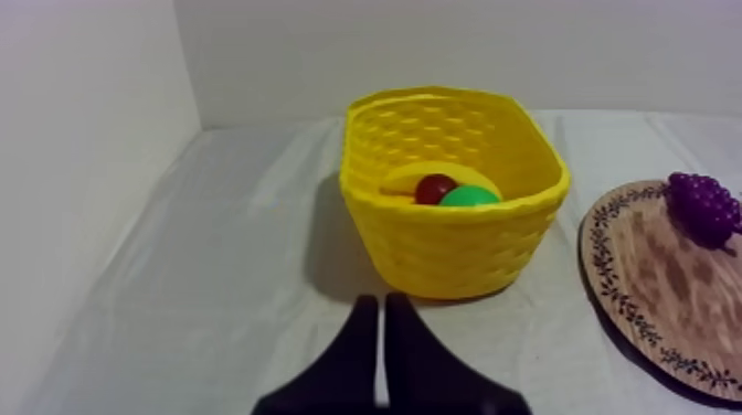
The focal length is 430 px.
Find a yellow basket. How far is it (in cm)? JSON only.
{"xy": [449, 253], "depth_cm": 31.8}
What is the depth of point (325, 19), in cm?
62.5
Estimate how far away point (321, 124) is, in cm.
69.0
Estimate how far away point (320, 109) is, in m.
0.710
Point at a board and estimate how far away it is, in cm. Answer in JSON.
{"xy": [663, 283], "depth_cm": 33.6}
